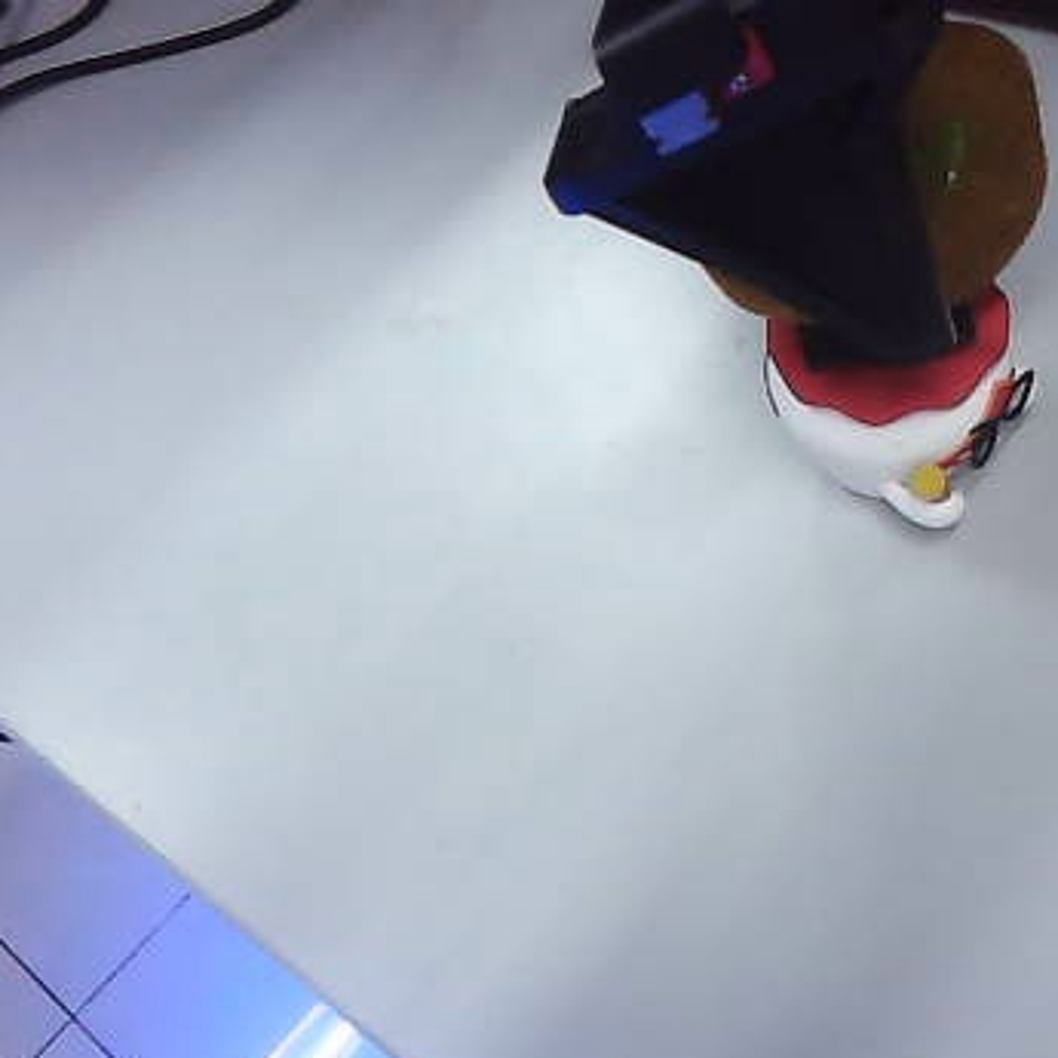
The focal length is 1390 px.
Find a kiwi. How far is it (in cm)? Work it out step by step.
Position in the image: (1007, 136)
Edge pixels: (957, 27), (994, 282)
Span in pixels = sqrt((994 - 957)^2 + (282 - 27)^2) = 258 px
Real span ≈ 4.7 cm
Depth = focal length * real span / span in pixels = 1390 * 4.7 / 258 = 25.3 cm
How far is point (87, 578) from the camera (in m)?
0.359
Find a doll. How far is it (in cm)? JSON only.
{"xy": [893, 433], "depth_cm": 29.2}
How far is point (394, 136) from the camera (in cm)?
43.2
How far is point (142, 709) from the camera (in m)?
0.335
